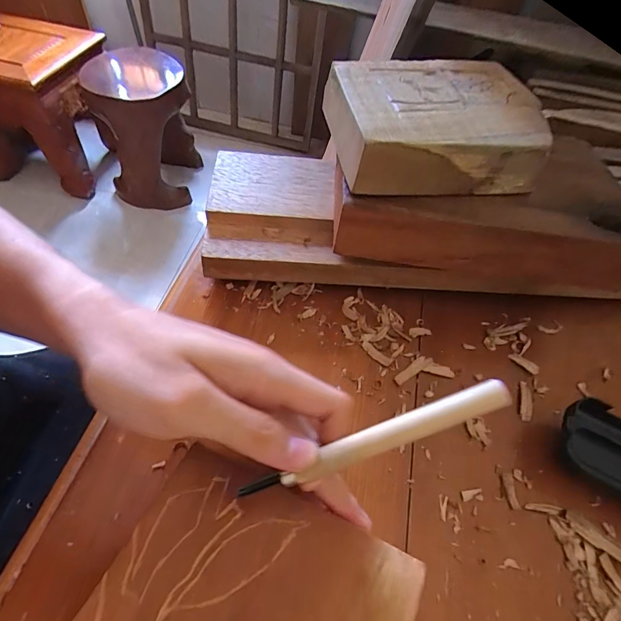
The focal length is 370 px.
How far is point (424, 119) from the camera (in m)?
0.244
